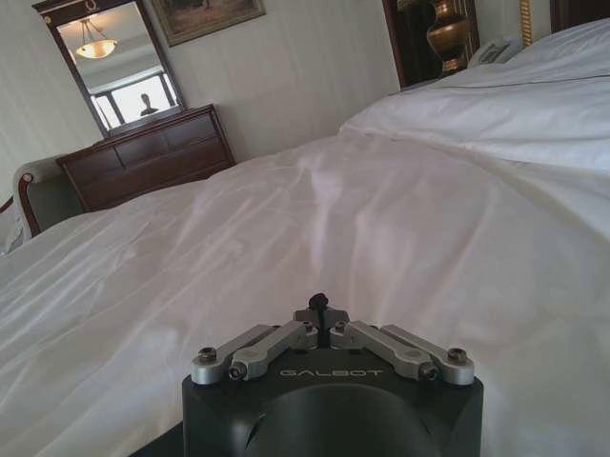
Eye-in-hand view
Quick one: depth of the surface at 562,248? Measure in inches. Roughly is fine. 12 inches
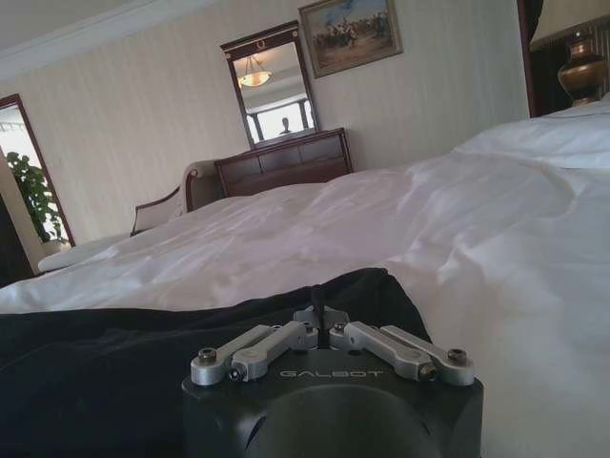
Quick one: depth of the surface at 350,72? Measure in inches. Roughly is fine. 133 inches
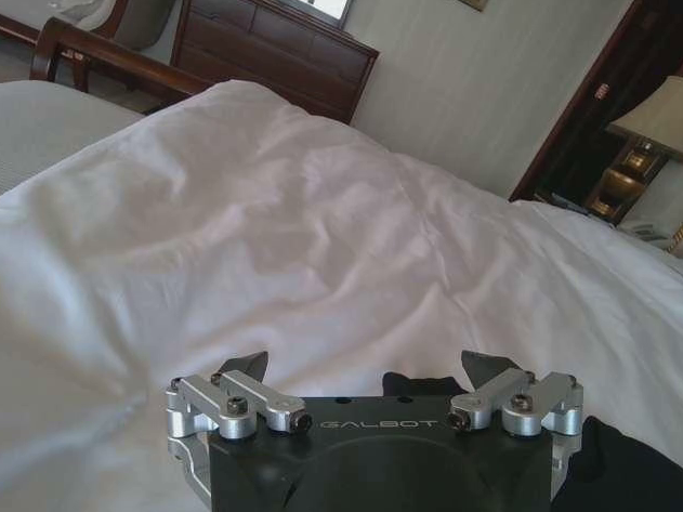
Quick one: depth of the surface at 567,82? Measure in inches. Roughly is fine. 127 inches
